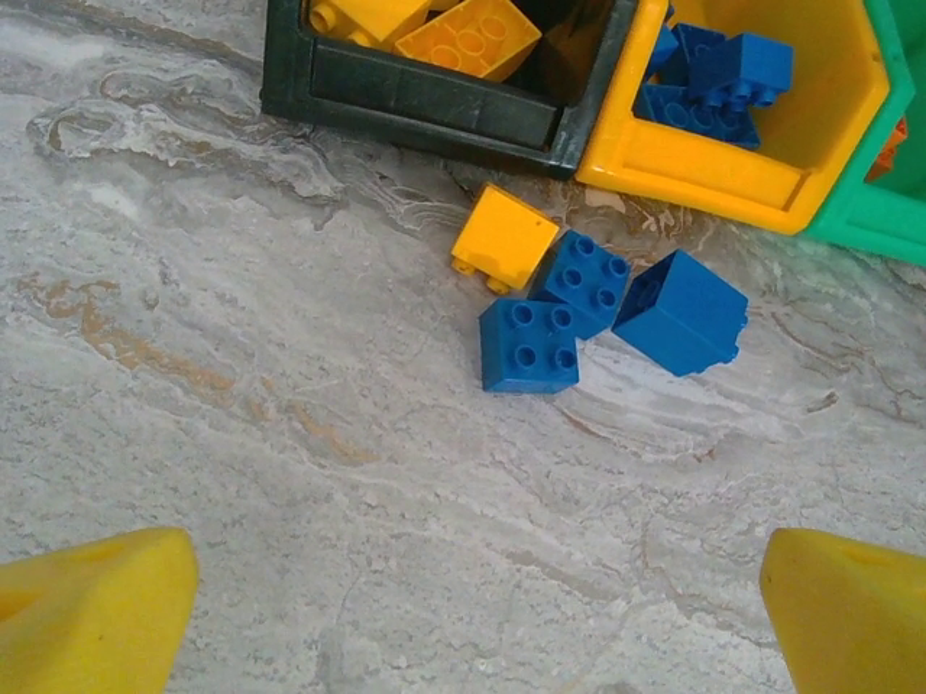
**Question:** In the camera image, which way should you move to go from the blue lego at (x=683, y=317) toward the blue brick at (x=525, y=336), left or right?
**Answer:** left

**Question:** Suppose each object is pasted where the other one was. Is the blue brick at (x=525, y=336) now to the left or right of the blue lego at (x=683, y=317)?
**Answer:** right

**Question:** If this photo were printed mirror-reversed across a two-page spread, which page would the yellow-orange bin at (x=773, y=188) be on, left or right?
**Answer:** left

